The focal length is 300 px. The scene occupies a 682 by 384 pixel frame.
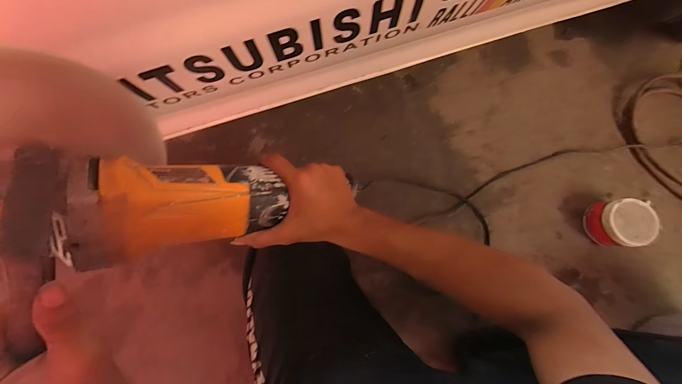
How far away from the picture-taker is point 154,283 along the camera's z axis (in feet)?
2.505

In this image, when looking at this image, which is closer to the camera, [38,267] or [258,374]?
[38,267]

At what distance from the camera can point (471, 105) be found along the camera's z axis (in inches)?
31.02

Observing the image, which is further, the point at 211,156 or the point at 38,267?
the point at 211,156

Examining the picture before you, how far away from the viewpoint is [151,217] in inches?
10.35

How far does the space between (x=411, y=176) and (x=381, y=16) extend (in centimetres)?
51.6

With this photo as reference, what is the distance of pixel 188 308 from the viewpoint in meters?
0.753

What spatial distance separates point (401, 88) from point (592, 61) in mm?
496

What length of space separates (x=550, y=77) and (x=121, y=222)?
0.962m

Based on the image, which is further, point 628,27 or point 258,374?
point 628,27

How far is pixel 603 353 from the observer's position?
0.252 m

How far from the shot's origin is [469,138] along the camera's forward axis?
0.748 meters

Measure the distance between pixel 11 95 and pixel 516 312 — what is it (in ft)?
1.692

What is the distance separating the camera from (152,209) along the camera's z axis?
26.1 cm

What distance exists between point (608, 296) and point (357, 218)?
0.781m

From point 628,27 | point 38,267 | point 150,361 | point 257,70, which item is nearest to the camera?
point 38,267

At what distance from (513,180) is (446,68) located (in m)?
0.350

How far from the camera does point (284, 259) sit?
17.35 inches

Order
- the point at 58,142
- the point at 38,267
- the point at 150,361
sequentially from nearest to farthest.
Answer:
the point at 38,267
the point at 58,142
the point at 150,361

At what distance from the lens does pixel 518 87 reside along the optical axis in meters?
0.768

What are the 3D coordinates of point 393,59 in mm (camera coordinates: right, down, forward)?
(92, -232, 521)

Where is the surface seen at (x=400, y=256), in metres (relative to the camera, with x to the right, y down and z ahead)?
(0.068, 0.074, 0.340)

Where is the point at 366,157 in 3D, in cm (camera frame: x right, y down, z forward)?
(7.1, -9.5, 82.5)
